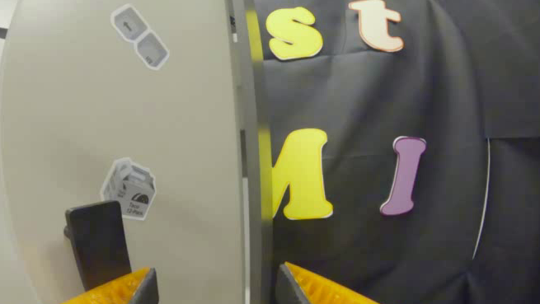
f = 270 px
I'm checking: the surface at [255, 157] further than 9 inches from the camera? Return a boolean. True
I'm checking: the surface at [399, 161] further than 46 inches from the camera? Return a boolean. False
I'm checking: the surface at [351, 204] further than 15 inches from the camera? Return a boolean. True
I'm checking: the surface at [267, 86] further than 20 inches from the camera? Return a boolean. True
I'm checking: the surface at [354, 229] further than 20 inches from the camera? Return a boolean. True
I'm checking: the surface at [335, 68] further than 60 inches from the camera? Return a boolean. False
